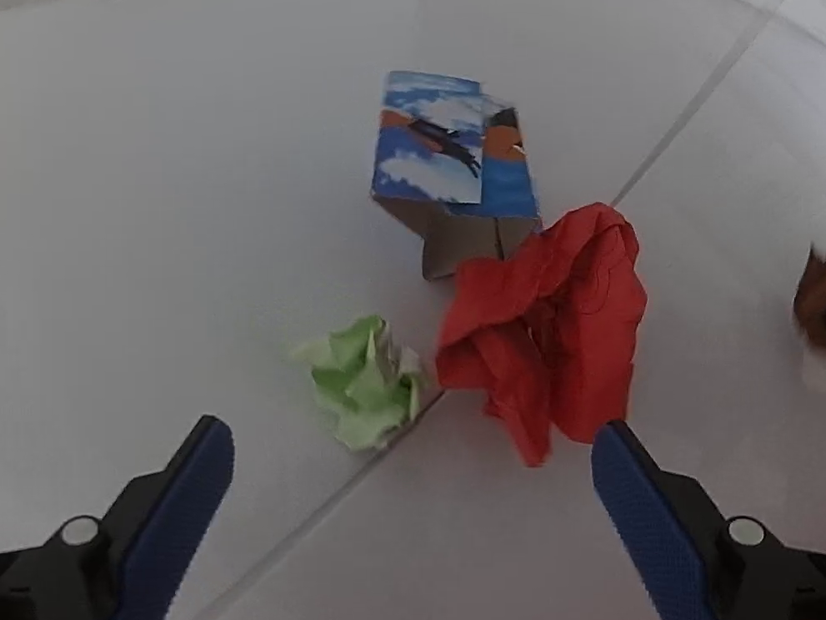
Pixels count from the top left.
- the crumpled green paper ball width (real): 37 mm
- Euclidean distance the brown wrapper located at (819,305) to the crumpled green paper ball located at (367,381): 190 mm
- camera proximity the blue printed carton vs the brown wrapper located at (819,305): the blue printed carton
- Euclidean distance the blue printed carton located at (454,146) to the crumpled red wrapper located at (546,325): 59 mm
